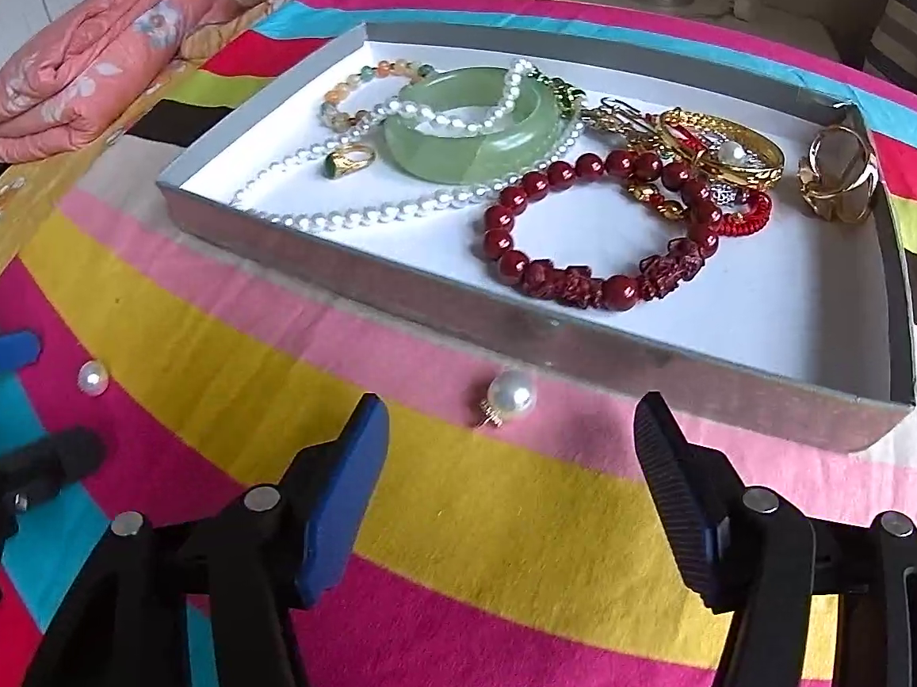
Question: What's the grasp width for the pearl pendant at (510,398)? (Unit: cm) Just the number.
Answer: 1.3

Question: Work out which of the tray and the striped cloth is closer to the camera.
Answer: striped cloth

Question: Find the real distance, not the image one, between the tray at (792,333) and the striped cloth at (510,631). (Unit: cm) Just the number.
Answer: 12.5

